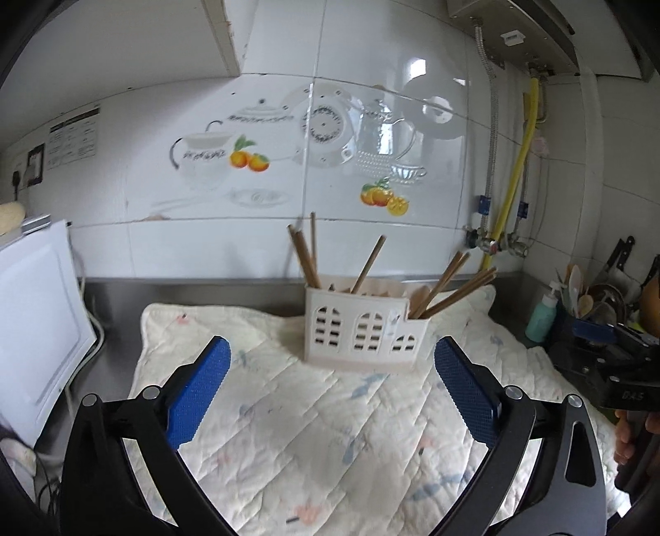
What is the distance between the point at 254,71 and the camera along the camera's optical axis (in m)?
0.31

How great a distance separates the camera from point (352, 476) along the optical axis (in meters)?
0.21

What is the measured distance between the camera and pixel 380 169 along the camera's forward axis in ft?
1.39

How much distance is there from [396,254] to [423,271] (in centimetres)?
8.5

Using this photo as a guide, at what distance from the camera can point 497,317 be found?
1.932 feet

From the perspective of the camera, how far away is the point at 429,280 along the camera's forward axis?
514mm

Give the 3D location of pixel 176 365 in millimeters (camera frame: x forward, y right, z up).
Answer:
(342, -259, -164)

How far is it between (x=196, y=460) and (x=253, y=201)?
0.39 m

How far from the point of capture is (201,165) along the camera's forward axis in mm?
348

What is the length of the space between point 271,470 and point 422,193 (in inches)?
19.96

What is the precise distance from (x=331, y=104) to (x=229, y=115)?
168 millimetres

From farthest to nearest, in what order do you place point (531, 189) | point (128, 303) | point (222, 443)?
point (531, 189) → point (128, 303) → point (222, 443)

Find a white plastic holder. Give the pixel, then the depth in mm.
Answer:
(364, 326), 365 mm

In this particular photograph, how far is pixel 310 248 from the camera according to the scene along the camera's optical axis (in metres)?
0.45

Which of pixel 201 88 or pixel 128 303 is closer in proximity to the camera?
pixel 201 88

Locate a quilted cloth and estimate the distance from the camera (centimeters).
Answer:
(330, 433), 27.5 centimeters

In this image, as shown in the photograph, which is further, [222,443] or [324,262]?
[324,262]

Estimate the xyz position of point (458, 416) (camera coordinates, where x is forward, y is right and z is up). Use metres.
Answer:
(0.296, 0.186, -0.222)

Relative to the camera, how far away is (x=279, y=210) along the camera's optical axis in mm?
409
